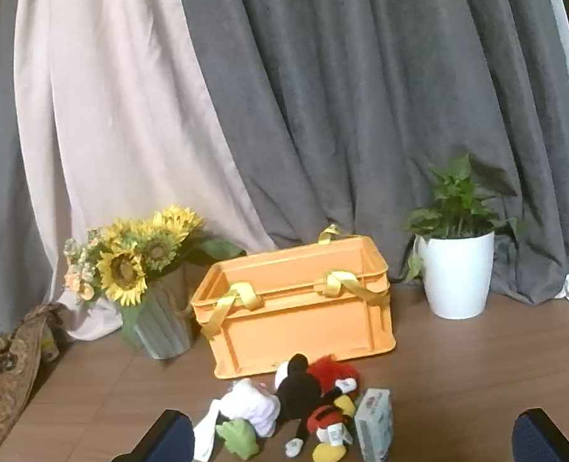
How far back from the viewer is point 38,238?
85.3 cm

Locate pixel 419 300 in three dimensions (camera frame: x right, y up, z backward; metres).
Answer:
(0.260, -0.131, -0.705)

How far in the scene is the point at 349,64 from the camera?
0.63 meters

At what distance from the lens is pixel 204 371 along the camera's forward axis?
0.62 meters

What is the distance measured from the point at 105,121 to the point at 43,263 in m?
0.41

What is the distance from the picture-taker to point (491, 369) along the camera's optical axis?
1.507ft

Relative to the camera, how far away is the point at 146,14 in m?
0.64

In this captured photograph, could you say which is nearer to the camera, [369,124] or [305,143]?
[369,124]

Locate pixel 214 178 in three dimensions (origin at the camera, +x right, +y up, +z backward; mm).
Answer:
(-140, 105, -762)

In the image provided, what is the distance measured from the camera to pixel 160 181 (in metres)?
0.78

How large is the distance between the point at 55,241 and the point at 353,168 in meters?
0.69

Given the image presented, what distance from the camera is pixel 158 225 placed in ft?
2.23

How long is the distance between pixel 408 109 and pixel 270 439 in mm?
619

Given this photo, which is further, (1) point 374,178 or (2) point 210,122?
(2) point 210,122

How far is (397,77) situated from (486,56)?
180 mm

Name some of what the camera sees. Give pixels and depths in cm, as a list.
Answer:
- fuzzy red plush (326, 369): 46.9 cm
- small green plush (238, 435): 40.0 cm
- small pale blue-grey rectangular packet (372, 425): 33.9 cm
- puffy white-lilac plush (251, 405): 41.6 cm

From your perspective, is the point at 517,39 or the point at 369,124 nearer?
the point at 517,39

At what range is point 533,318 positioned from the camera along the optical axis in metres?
0.55
